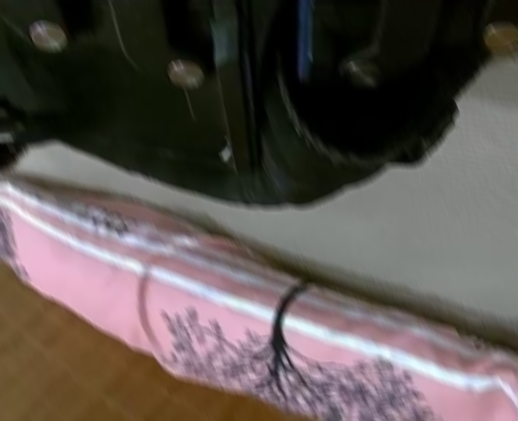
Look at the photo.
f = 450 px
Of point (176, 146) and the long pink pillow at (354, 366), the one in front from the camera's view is point (176, 146).
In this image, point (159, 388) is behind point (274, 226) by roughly fourteen centimetres.
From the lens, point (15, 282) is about seventy centimetres away.
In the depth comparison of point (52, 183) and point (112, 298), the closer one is point (112, 298).
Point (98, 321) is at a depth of forty-six centimetres.
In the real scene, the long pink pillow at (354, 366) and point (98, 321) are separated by thirty centimetres, point to point.
